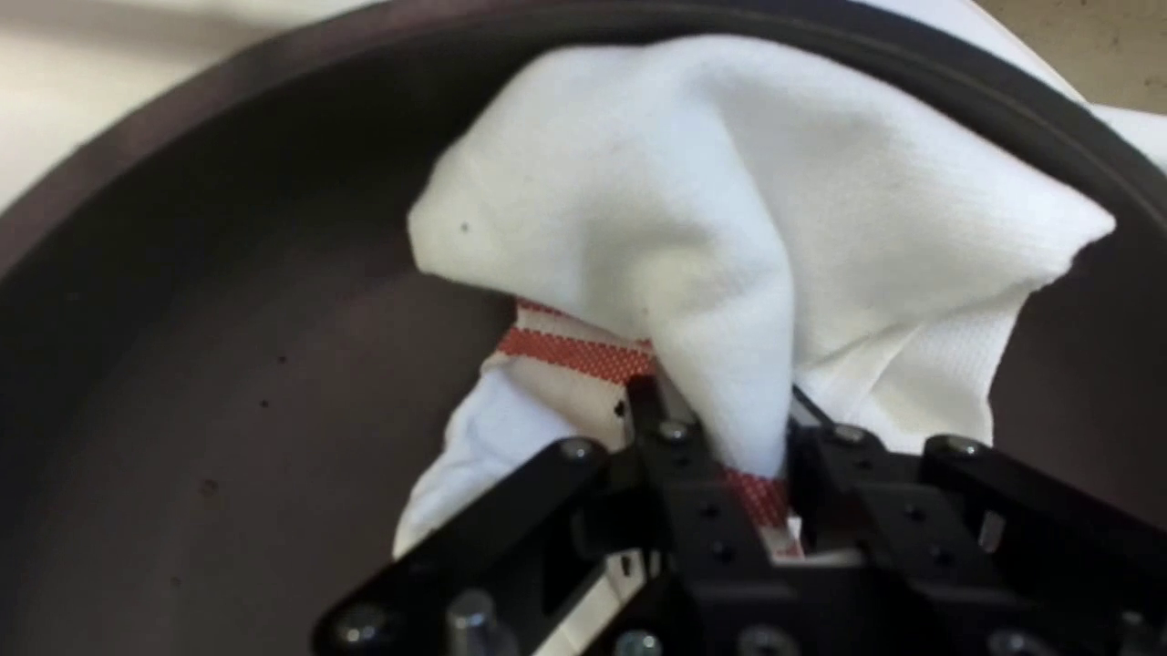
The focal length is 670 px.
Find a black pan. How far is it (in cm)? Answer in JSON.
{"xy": [273, 501], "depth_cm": 17.4}
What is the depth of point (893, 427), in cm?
15.5
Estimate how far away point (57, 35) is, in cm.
16.0
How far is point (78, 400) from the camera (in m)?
0.146
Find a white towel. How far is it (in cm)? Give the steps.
Position in the image: (675, 182)
Opposite edges: (687, 38), (771, 478)
Span in pixels = √((771 - 687)² + (478 - 38)²) = 448 px
Physical span ≈ 8.9 cm
Distance from the camera = focal length · physical span / span in pixels = 670 · 8.9 / 448 = 13.3 cm
